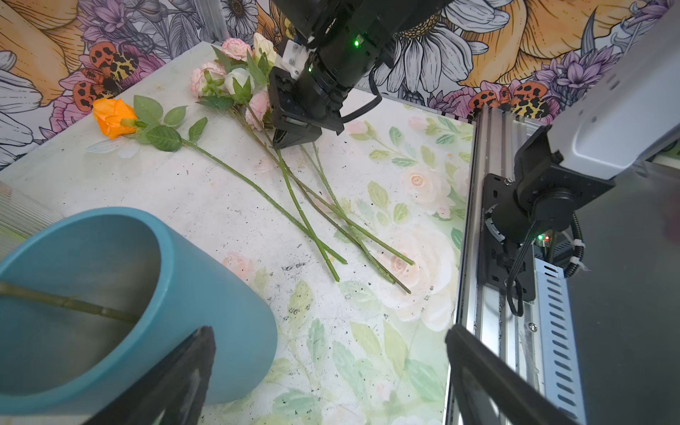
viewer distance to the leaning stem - 4.1 inches
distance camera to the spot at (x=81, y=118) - 18.7 inches
